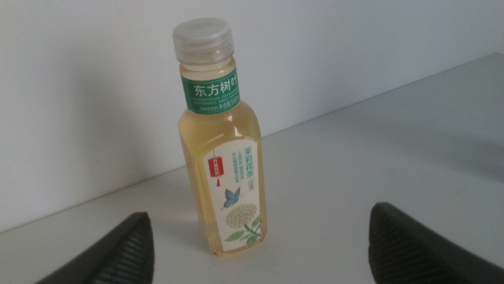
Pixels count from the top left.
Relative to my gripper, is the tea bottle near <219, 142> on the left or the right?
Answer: Left.
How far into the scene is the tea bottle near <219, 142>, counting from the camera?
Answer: 253 millimetres.
